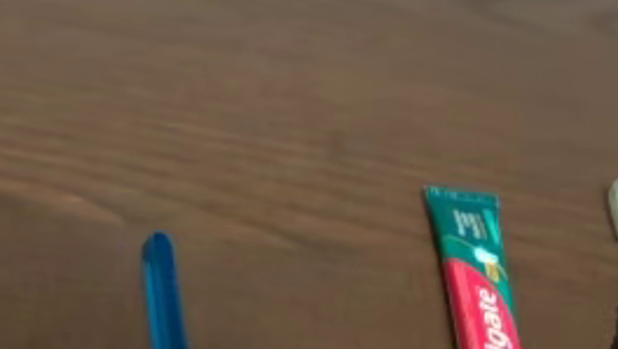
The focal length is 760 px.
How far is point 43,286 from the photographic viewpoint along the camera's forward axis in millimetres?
287

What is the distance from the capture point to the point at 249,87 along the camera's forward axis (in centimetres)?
40.8

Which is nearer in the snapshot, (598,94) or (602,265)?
(602,265)

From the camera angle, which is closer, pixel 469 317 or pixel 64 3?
pixel 469 317

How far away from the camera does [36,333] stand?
10.73 inches

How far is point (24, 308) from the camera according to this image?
0.913 ft

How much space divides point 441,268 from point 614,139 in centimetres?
16.3

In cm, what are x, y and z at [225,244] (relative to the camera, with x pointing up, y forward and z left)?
(-2.9, 32.3, 3.6)

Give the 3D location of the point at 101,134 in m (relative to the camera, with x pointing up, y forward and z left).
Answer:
(0.019, 0.355, 0.099)

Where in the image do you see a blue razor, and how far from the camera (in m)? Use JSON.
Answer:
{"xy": [162, 347], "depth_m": 0.278}

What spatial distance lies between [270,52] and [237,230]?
143mm

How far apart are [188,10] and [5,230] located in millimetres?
200

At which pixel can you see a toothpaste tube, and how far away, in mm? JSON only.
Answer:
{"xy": [485, 347], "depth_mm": 295}

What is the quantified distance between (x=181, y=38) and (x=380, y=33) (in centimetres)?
12.6

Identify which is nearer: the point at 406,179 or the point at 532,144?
the point at 406,179

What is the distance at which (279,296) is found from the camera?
1.016 ft

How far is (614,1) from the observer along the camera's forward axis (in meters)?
0.577

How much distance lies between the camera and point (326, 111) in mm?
406

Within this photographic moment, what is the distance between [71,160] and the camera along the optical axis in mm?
339
